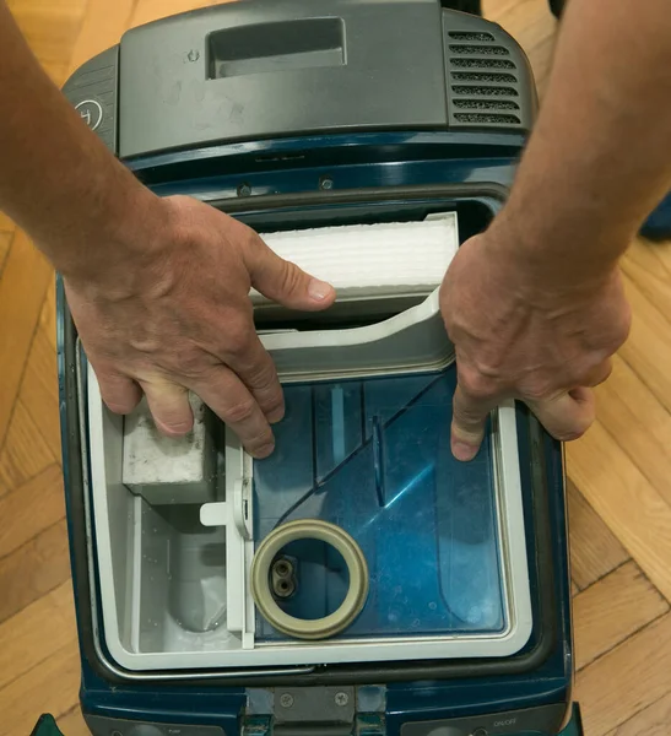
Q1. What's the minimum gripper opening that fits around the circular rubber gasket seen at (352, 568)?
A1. 7.3 centimeters

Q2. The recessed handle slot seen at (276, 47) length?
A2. 9.0 centimeters

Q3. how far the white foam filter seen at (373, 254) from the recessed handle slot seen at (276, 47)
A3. 15.8 centimeters

